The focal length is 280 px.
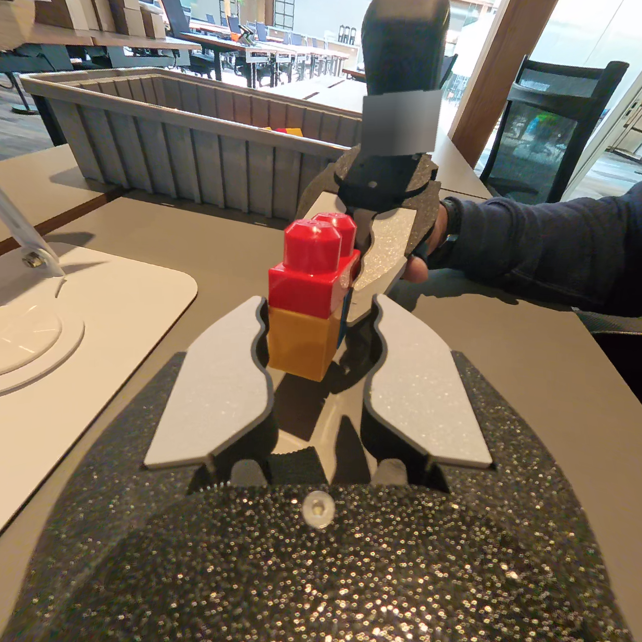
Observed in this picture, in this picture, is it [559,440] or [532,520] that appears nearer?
[532,520]

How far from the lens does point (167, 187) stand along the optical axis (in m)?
0.367

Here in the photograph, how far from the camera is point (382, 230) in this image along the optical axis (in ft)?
0.610

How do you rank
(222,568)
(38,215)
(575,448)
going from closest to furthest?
(222,568), (575,448), (38,215)

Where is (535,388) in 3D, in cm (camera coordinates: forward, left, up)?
(23.5, -18.4, -5.8)

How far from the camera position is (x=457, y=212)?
0.282 m

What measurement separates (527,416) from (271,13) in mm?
6921

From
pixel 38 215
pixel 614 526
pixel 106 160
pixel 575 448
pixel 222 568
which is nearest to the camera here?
pixel 222 568

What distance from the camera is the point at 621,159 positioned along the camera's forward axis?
4215 mm

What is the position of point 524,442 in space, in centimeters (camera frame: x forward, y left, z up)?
(6.4, -4.7, -2.8)

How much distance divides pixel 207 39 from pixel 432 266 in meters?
4.030

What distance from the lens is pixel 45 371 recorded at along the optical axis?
17.3cm

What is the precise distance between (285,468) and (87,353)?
0.155 m

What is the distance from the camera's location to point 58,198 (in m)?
0.328

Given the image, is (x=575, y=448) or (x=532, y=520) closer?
(x=532, y=520)

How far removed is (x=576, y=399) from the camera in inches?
9.20

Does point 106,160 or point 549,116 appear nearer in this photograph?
point 106,160

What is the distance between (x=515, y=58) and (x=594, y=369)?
1.612 metres

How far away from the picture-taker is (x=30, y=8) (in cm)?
18.7

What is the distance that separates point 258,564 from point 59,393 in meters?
0.194

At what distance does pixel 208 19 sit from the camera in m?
4.510

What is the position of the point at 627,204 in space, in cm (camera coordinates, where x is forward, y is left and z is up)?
(28.0, -31.2, 11.8)
